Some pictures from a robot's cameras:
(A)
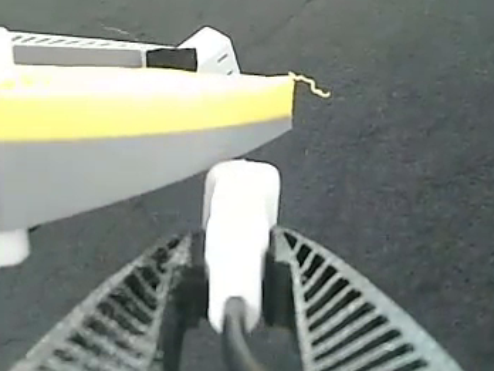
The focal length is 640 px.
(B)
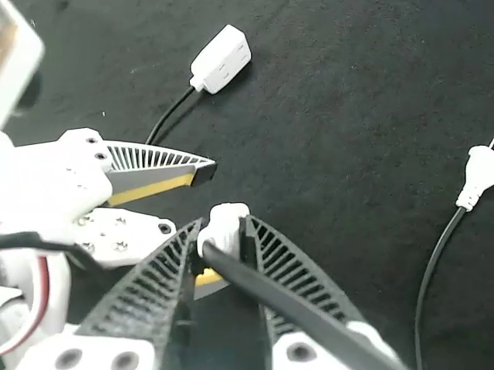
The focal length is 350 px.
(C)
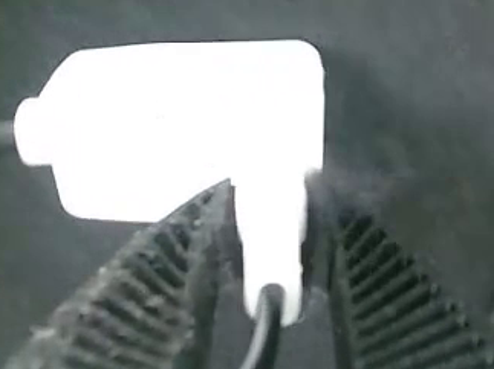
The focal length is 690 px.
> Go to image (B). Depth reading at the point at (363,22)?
281 millimeters
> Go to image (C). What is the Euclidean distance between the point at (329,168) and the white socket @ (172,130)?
36 millimeters
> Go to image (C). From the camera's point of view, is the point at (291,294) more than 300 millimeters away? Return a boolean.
false
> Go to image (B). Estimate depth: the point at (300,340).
76 millimeters
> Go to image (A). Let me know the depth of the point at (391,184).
285 millimeters
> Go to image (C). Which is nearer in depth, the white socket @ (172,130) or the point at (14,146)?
the white socket @ (172,130)
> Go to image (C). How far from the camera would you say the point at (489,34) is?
122 millimeters
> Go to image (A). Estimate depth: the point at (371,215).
276 millimeters
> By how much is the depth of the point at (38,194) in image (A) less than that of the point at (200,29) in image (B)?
217 millimeters
